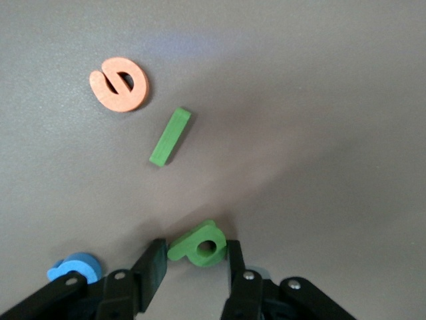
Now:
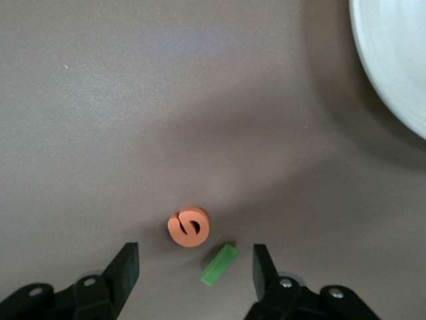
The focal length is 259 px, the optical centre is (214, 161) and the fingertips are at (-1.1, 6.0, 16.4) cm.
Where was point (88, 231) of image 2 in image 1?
out of view
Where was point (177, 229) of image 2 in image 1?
[102, 85]
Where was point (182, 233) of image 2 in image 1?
[110, 91]
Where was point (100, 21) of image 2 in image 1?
out of view
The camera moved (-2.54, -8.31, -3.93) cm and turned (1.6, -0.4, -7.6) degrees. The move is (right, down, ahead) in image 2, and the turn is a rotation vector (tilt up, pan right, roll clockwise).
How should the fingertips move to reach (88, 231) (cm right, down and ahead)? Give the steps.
Match in image 1: out of view, so can't triangulate
Depth ~ 17.4 cm
Right of the camera ~ -8.6 cm
Down from the camera ~ 4.8 cm
Offset = (right, down, depth) - fingertips = (-8.6, 4.8, 17.4) - (-1.1, 6.0, 16.4) = (-7.5, -1.2, 1.0) cm
Between the fingers? no
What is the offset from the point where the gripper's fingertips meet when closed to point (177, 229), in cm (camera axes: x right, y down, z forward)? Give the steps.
Match in image 1: (102, 85)
Lens distortion: small
With the camera's turn undone = (102, 85) rotated by (-1.6, 0.4, 7.6) degrees = (115, 79)
Shift in y = 79 - 229 = -150 px
Pixels from centre = 79 - 161 = -82 px
Depth = (focal length * move down - pixels from centre * move ahead) / shift = (259 * (-8.31) - (-82) * (-3.93)) / (-150) = (-2152.29 - 322.26) / (-150) = -2474.55 / (-150) = 16.5 cm
Right of the camera = (x - centre x) * depth / focal length = (177 - 214) * 16.5 / 259 = -2.4 cm
Down from the camera = (y - centre y) * depth / focal length = (229 - 161) * 16.5 / 259 = 4.3 cm
Offset = (right, down, depth) - fingertips = (-2.4, 4.3, 16.5) - (-1.1, 6.0, 16.4) = (-1.3, -1.7, 0.1) cm
Between the fingers? maybe
